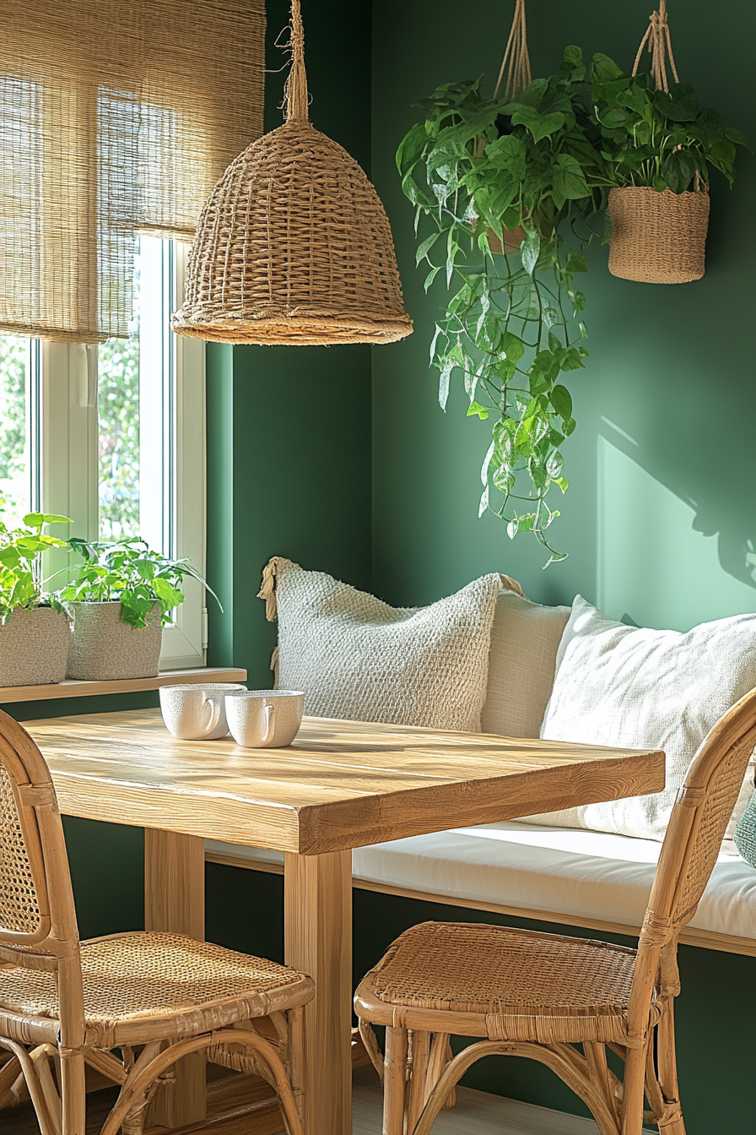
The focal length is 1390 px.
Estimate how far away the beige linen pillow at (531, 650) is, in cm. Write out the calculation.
Endpoints: (534, 602), (502, 735)
True size ≈ 31.9 cm
Size in pixels = √((534 - 502)² + (735 - 602)²) = 137 px
Distance = focal length × true size / size in pixels = 1390 × 31.9 / 137 = 323.7 cm
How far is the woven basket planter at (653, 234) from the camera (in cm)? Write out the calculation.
Endpoints: (611, 234), (706, 234)
True size ≈ 20.3 cm
Size in pixels = 706 - 611 = 95 px
Distance = focal length × true size / size in pixels = 1390 × 20.3 / 95 = 297.0 cm
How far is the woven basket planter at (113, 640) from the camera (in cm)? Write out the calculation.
Endpoints: (69, 641), (161, 641)
True size ≈ 20.6 cm
Size in pixels = 161 - 69 = 92 px
Distance = focal length × true size / size in pixels = 1390 × 20.6 / 92 = 311.2 cm
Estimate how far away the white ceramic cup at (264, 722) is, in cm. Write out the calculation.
Endpoints: (226, 718), (301, 718)
True size ≈ 12.2 cm
Size in pixels = 301 - 226 = 75 px
Distance = focal length × true size / size in pixels = 1390 × 12.2 / 75 = 226.1 cm
